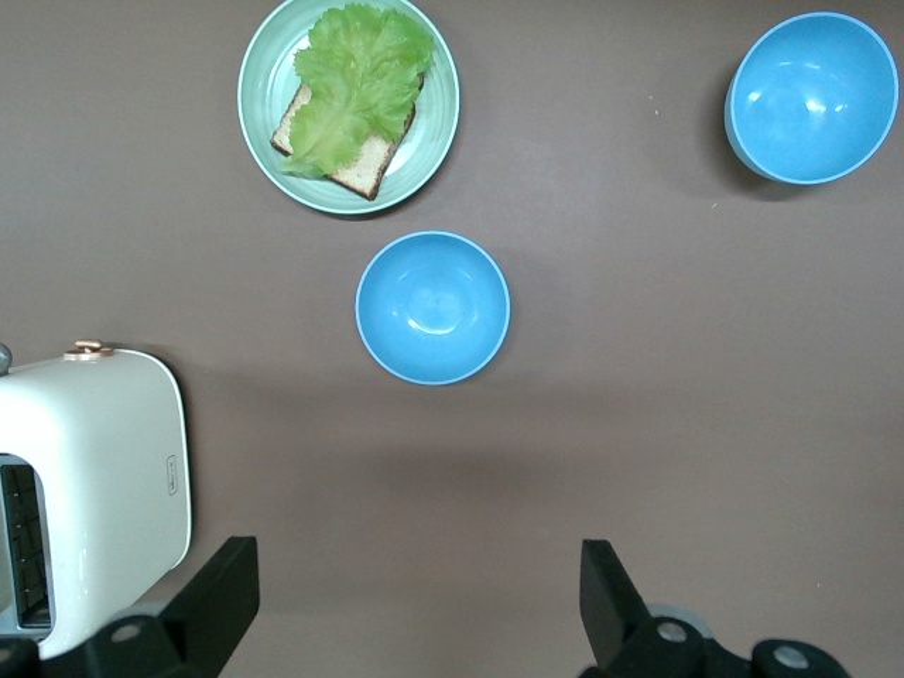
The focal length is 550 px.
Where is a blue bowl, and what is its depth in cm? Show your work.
Position in the image: (431, 304)
Edges: (356, 308), (509, 308)
Apparent size = 509 - 356 = 153 px
True size ≈ 13.5 cm
Distance = focal length · true size / apparent size = 550 · 13.5 / 153 = 48.5 cm
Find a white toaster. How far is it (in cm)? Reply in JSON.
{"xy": [95, 521], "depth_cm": 41.5}
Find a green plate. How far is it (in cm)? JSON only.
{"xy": [269, 81], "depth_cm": 50.0}
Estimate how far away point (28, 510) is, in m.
0.438
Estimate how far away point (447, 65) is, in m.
0.484
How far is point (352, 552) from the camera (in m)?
0.564
